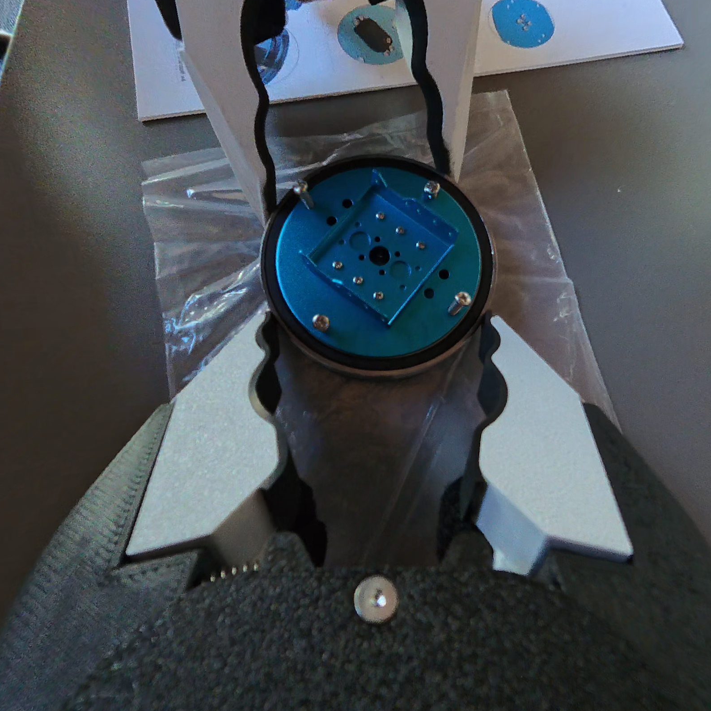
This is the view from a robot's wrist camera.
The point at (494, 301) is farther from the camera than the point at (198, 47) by 3.7 cm.
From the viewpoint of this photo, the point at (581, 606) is 4.7 cm away.
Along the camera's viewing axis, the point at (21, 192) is 17.1 cm out.
